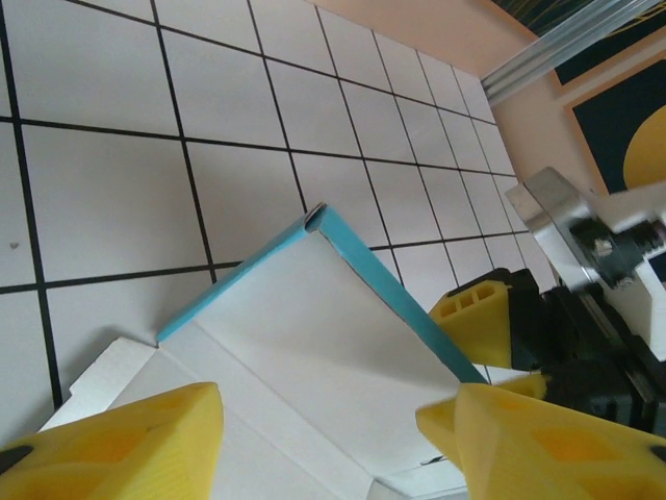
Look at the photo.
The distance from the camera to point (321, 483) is 0.288 m.
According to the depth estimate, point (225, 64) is 0.356 m from the camera.
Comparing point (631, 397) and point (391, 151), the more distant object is point (391, 151).
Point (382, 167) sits 0.460 m from the camera.
